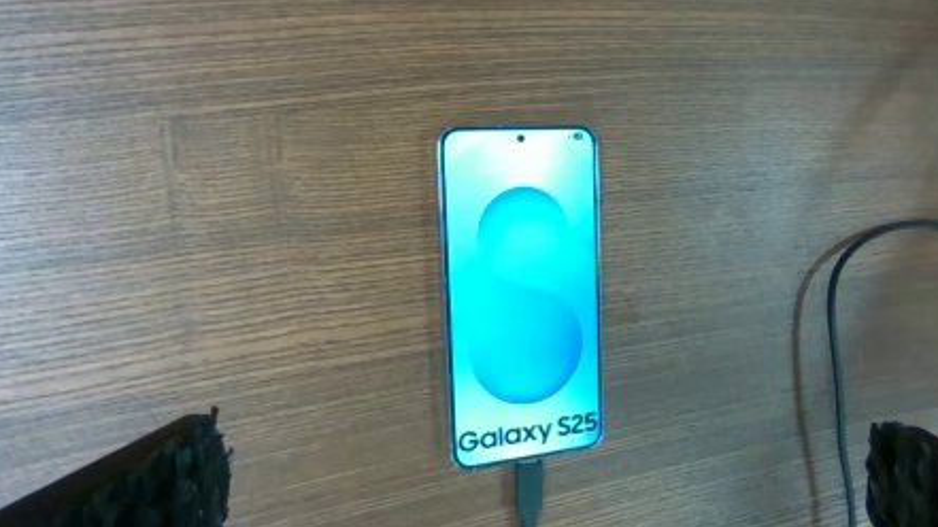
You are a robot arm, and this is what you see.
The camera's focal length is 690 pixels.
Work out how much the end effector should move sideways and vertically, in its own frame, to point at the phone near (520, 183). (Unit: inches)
0.7 in to the left, 1.8 in down

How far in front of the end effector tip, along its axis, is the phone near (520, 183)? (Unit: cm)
20.0 cm

